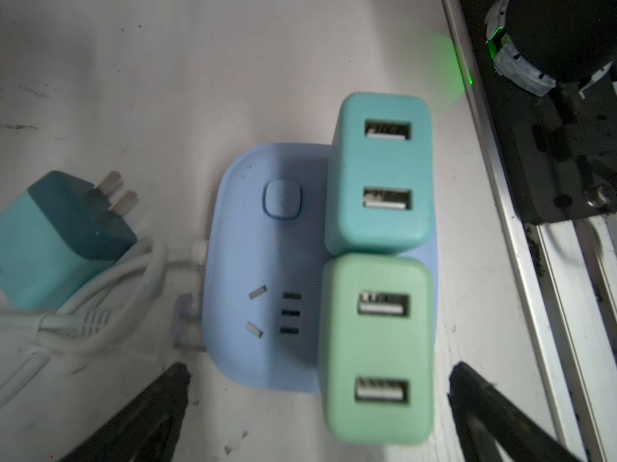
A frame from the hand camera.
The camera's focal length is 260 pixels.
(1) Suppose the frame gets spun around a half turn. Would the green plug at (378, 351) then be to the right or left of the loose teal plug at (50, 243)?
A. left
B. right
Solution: A. left
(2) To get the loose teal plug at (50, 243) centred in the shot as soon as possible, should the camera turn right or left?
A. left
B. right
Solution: A. left
